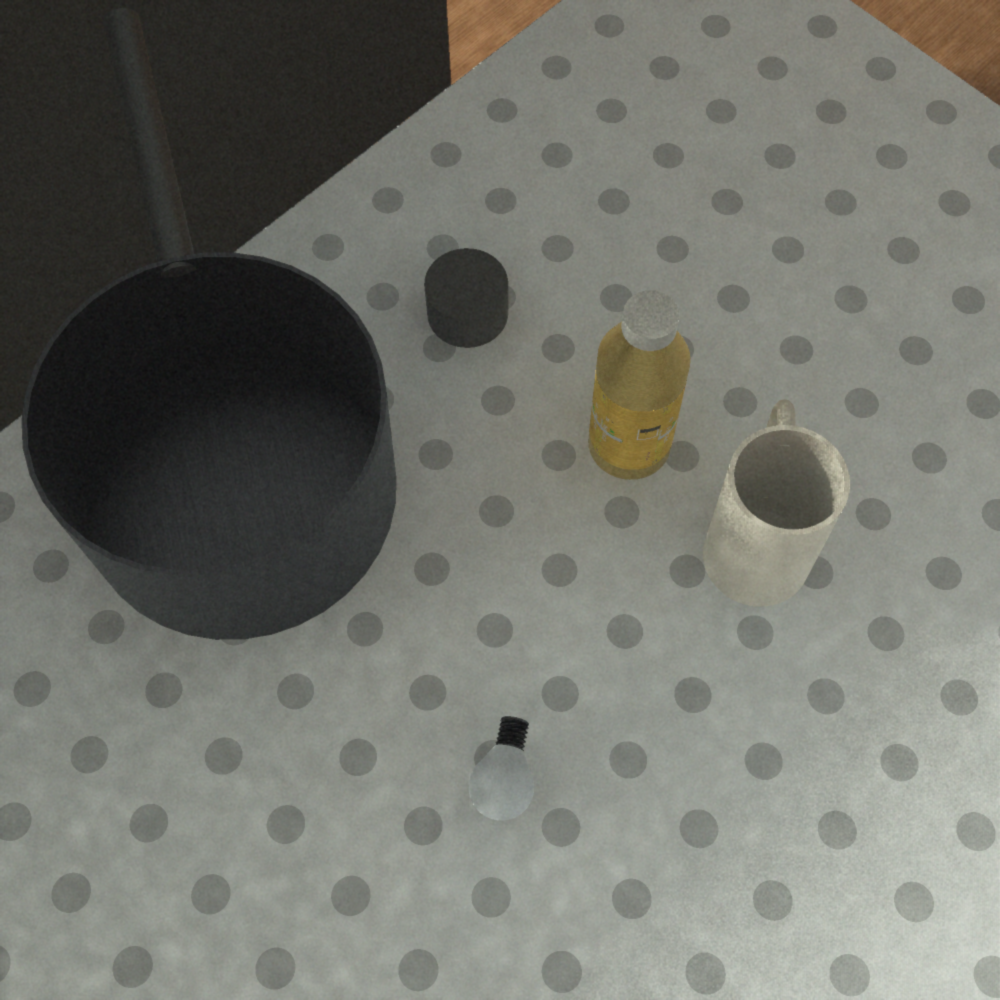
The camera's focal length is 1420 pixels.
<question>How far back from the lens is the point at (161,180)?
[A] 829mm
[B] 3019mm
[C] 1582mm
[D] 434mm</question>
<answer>A</answer>
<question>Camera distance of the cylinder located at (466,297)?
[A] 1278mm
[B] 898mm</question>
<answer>B</answer>
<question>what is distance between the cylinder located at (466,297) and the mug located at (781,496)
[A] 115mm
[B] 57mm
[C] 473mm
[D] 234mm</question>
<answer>D</answer>
